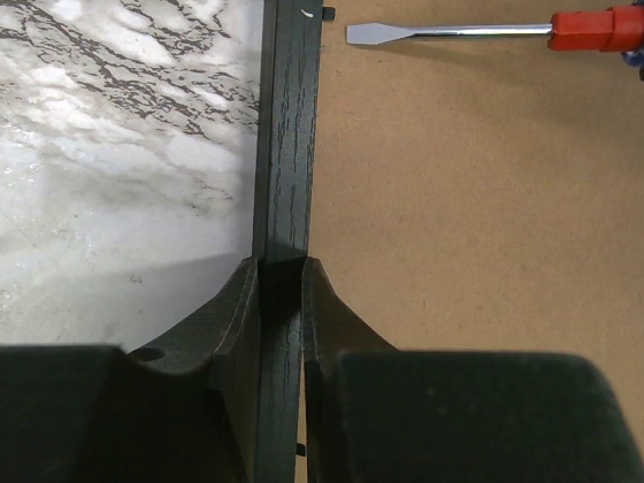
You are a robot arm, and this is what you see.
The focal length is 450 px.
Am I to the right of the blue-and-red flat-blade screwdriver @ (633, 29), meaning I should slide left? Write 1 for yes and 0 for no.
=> 0
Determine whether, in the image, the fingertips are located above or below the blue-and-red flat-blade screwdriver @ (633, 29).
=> The fingertips appear below the blue-and-red flat-blade screwdriver @ (633, 29) in the image.
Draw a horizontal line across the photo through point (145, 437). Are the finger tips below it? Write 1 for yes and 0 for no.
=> 0.
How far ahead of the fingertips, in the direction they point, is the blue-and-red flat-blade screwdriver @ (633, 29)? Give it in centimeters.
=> Estimated 3.7 centimeters.
